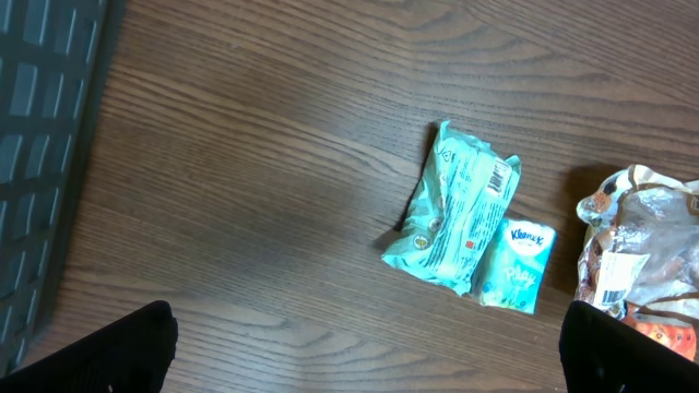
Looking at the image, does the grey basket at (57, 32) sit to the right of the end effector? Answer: No.
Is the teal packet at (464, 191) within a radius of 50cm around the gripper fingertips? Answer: Yes.
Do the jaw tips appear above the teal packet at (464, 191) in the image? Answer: No.
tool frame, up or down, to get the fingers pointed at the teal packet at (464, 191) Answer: For pointing at the teal packet at (464, 191), the required vertical shift in the tool frame is down.
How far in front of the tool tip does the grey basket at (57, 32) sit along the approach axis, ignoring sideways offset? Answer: The axial distance from the jaws to the grey basket at (57, 32) is 13.6cm.
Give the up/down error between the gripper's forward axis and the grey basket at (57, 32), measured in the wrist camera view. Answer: For the arm to point straight at the grey basket at (57, 32), its up/down shift in the gripper's own frame is 6.9cm up.
